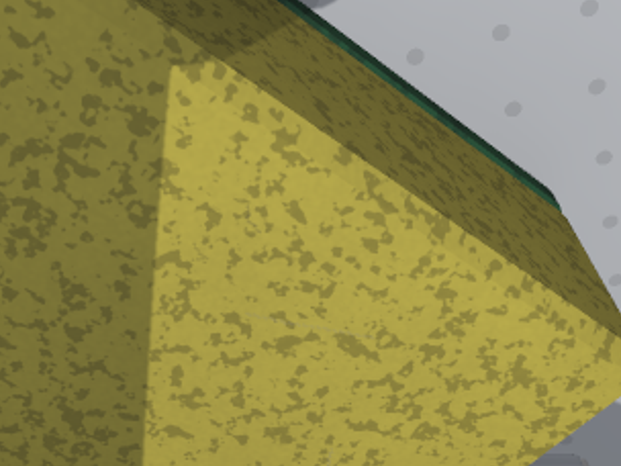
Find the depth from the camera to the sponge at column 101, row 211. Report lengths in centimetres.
About 7.7 centimetres.
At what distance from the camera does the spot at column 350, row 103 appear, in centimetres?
Estimated at 8.7 centimetres.
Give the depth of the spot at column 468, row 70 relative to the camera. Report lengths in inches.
Depth: 4.4 inches.
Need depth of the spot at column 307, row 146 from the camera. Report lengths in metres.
About 0.074 metres from the camera.
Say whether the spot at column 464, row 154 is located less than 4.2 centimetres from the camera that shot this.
no
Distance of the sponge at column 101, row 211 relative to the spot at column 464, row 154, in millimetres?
About 48 millimetres, straight-line.
